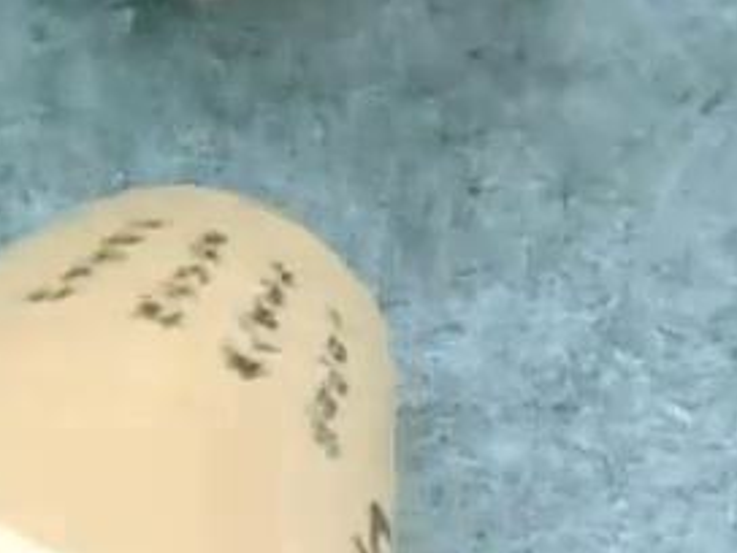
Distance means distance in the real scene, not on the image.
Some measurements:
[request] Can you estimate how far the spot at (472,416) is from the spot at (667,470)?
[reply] 1.4 inches
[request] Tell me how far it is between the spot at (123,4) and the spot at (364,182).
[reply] 1.7 inches
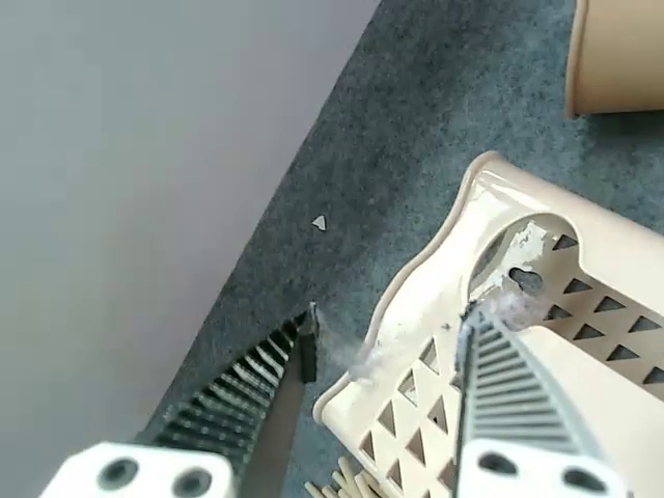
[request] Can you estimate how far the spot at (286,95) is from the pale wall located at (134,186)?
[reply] 5.0 inches
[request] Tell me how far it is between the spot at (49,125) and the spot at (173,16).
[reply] 3.7 inches
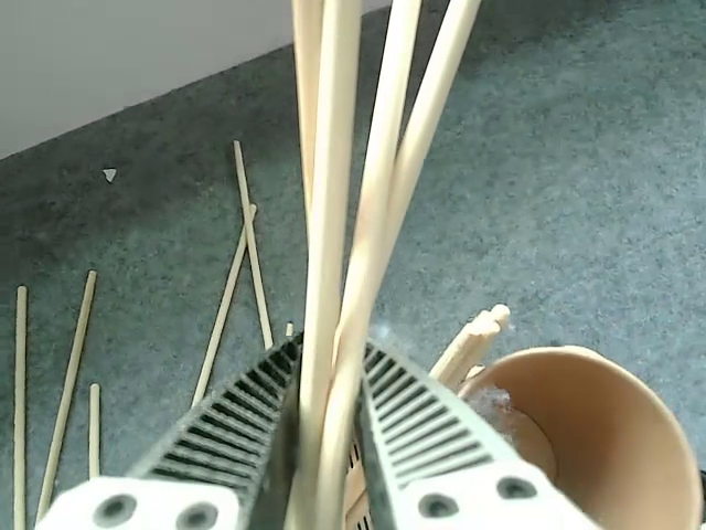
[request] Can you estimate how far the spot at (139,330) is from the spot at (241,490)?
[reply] 11.8 inches
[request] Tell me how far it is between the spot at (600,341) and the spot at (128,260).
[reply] 13.7 inches
